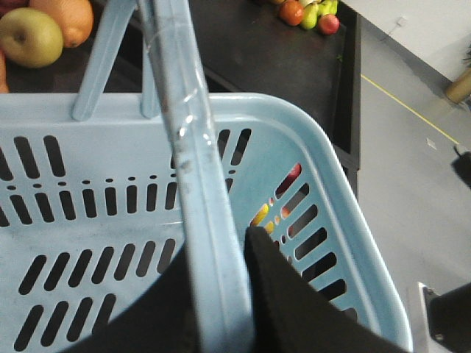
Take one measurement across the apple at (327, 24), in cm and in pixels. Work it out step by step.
Actual size ≈ 8.1 cm
Opposite edges: (317, 24), (339, 24)
Size in pixels = 339 - 317 = 22 px
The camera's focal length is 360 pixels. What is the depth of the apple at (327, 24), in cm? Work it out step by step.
Depth = focal length × actual size / size in pixels = 360 × 8.1 / 22 = 132.5 cm
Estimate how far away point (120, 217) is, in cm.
33.1
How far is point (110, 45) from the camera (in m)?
0.189
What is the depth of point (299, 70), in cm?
106.8
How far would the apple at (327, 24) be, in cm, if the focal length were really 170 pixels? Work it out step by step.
Depth = focal length × actual size / size in pixels = 170 × 8.1 / 22 = 62.6 cm
